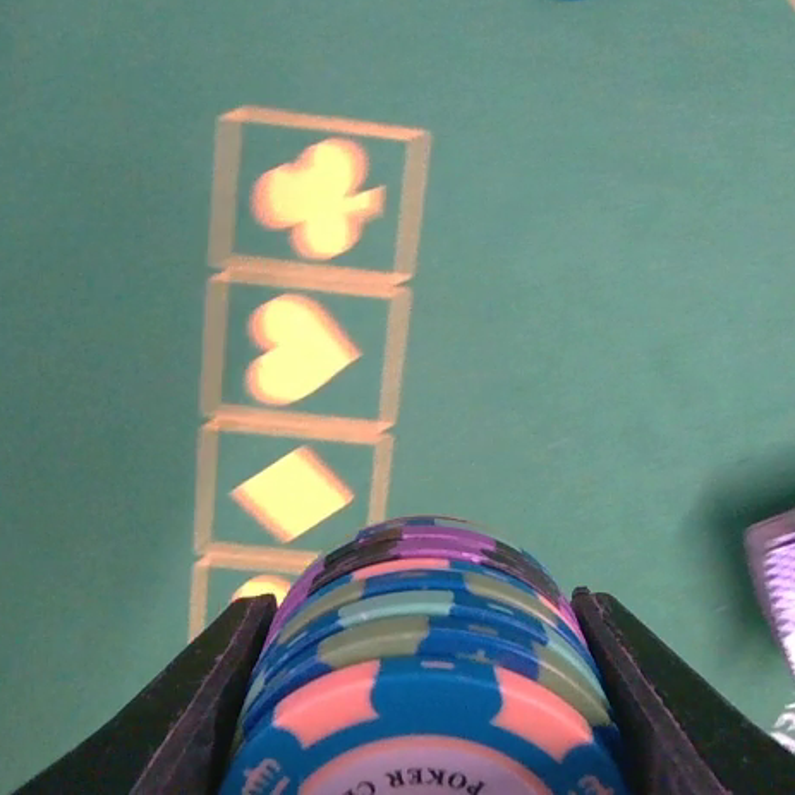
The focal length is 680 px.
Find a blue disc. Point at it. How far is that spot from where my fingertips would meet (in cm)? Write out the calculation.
Where the fingertips would meet: at (425, 634), depth ≈ 9.5 cm
Blue disc: at (411, 725), depth ≈ 6.1 cm
Forward = object depth - fingertip depth = 6.1 - 9.5 = -3.4 cm
Right of the fingertips ≈ -0.1 cm
Down from the fingertips ≈ -0.4 cm
Distance = √(forward² + right² + down²) = √((-3.4)² + (-0.1)² + (-0.4)²) = 3.4 cm
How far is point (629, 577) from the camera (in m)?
0.224
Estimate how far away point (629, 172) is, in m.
0.199
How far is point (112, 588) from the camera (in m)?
0.216
